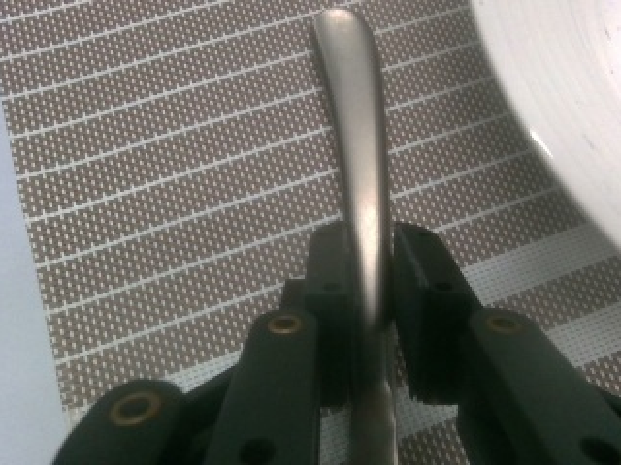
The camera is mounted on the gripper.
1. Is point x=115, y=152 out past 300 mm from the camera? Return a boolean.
False
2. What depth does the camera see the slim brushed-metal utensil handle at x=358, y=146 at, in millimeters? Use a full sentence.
The depth of the slim brushed-metal utensil handle at x=358, y=146 is 104 mm.
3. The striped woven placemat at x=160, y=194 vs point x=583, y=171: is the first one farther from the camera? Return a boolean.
True
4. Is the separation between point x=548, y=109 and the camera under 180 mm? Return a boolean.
True
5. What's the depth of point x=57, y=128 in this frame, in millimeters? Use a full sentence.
Point x=57, y=128 appears at a camera distance of 121 mm.
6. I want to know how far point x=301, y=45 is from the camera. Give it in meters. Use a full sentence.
Point x=301, y=45 sits 0.126 m from the camera.
